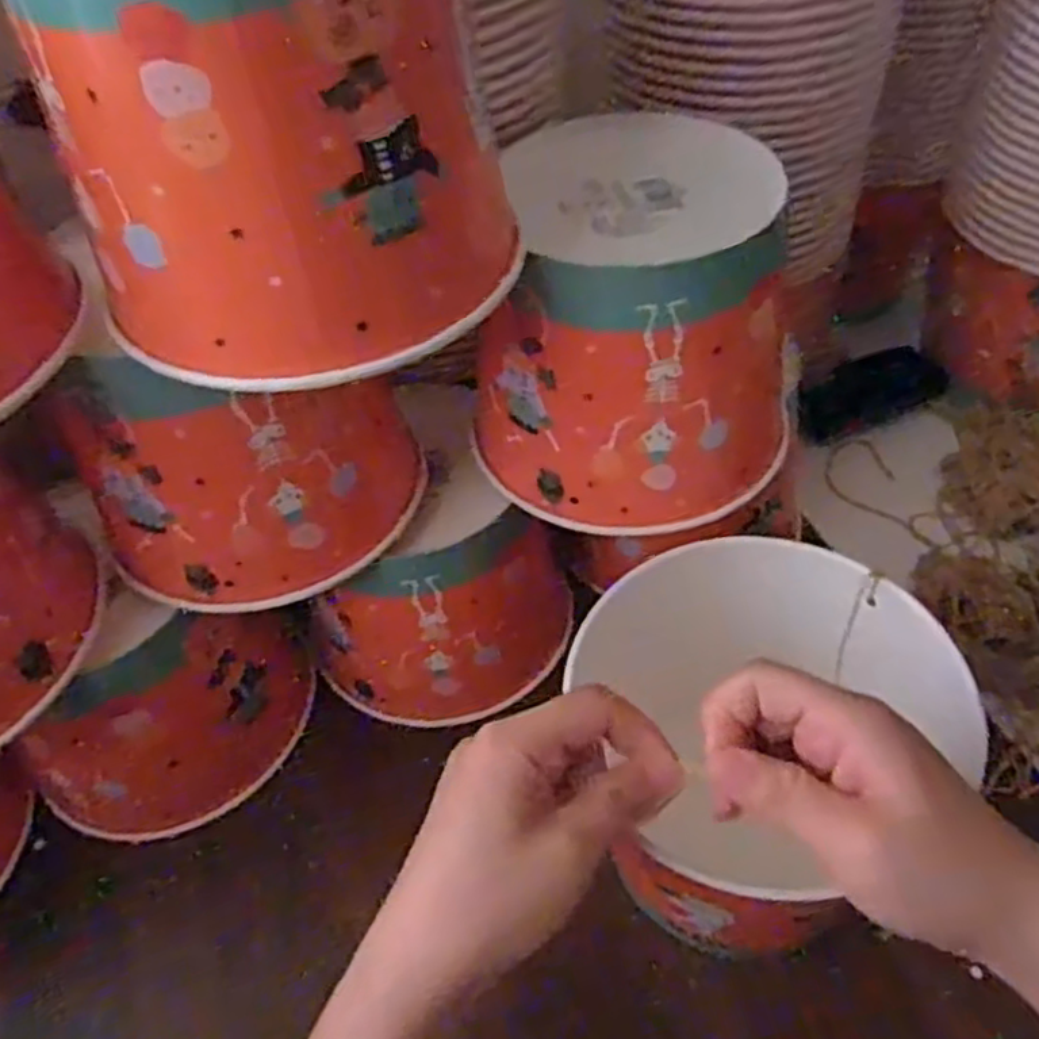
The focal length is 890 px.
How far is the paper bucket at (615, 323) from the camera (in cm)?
41.7
